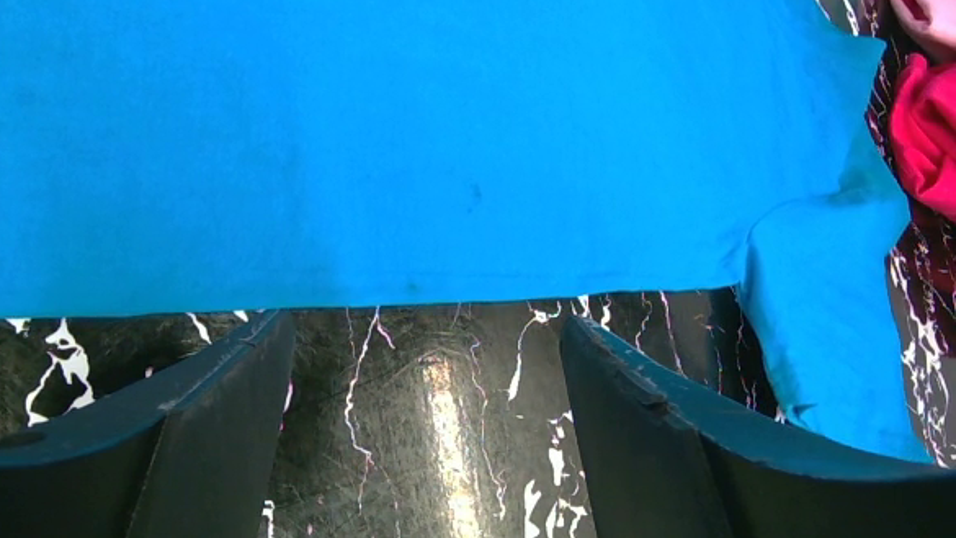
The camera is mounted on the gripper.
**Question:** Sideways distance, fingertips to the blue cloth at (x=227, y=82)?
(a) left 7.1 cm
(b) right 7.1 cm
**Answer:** (a)

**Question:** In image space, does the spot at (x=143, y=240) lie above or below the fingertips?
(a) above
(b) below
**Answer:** (a)

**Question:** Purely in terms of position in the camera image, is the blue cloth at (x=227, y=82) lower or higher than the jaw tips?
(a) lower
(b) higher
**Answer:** (b)

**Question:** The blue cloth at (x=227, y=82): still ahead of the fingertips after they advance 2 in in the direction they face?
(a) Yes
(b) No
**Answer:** (a)

